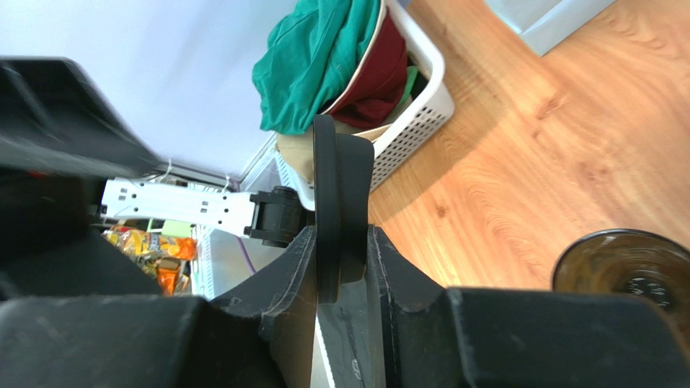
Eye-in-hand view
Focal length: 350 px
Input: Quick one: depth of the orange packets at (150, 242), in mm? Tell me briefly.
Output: That's 923 mm.
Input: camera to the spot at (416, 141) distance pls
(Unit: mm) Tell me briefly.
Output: About 470 mm from the camera.
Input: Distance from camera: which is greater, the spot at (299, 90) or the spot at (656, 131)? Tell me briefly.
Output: The spot at (299, 90).
